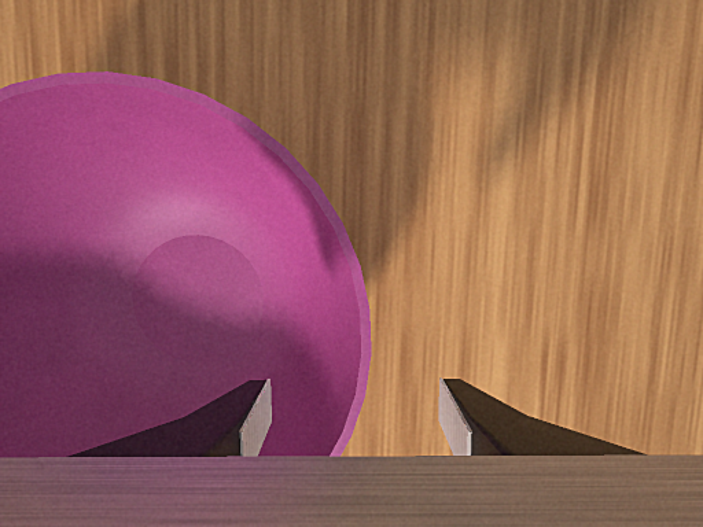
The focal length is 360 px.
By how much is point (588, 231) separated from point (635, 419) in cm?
9.8

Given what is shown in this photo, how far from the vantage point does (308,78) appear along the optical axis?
163 millimetres

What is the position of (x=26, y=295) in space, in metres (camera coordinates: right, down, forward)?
(-0.130, 0.013, 0.146)

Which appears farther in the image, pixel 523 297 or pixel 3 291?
pixel 523 297

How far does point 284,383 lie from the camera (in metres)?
0.159

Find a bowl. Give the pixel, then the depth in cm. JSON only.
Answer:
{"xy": [166, 271], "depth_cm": 16.7}

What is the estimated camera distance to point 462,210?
17.0 cm

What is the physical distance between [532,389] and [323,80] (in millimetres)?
177

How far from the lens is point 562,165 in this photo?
0.554ft

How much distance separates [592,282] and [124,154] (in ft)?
0.690

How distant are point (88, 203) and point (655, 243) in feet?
0.829

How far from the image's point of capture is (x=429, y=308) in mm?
175

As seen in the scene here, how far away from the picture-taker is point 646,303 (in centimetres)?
17.6

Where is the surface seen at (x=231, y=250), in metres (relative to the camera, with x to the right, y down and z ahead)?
(-0.055, -0.006, 0.167)

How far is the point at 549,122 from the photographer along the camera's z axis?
0.547ft

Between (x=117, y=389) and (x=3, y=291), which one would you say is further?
(x=117, y=389)

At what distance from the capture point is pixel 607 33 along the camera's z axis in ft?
0.535
